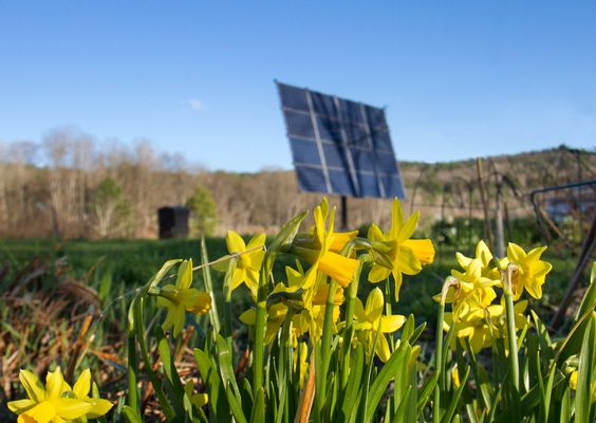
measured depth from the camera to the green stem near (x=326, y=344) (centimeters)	53.8
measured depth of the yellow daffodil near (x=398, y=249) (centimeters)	55.6
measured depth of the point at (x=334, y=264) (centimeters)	52.4
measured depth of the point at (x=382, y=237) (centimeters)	56.6
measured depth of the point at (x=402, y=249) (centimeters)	55.7
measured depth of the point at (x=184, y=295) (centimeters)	58.3
